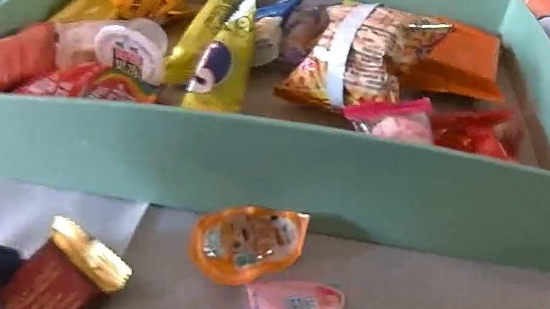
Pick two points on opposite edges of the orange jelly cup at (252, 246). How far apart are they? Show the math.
Real size ~ 4.7 cm
Opposite edges: (189, 246), (303, 246)
Apparent size = 303 - 189 = 114 px
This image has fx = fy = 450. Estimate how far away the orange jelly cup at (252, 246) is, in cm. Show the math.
Depth = focal length * real size / apparent size = 450 * 4.7 / 114 = 18.6 cm
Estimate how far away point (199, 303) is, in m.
0.178
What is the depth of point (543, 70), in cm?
24.9
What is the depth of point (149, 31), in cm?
24.8
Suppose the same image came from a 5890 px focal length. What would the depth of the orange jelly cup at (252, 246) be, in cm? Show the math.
Depth = focal length * real size / apparent size = 5890 * 4.7 / 114 = 242.8 cm
